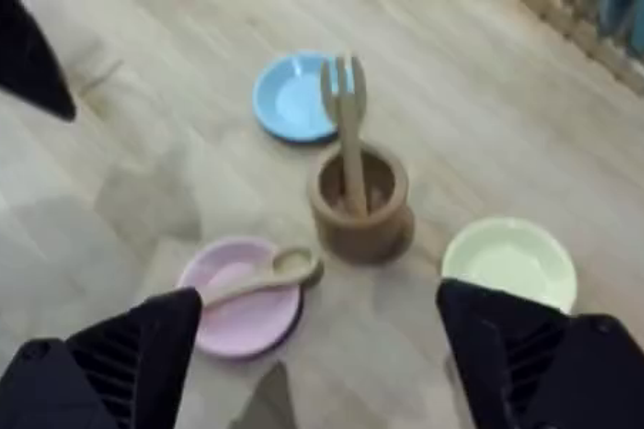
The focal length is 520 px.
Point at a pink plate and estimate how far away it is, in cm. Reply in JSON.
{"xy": [231, 314], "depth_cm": 32.8}
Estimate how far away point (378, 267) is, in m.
0.337
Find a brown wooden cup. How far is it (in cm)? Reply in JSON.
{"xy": [362, 208], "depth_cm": 31.9}
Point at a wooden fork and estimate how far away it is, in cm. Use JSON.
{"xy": [348, 120], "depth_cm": 29.2}
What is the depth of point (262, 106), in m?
0.383
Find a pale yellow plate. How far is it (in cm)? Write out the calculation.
Pixel: (509, 264)
Edge pixels: (453, 239), (576, 275)
Size in the image = sqrt((576 - 453)**2 + (275 - 239)**2) = 128 px
True size ~ 7.5 cm
Depth = focal length * true size / size in the image = 520 * 7.5 / 128 = 30.5 cm
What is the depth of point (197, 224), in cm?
36.0
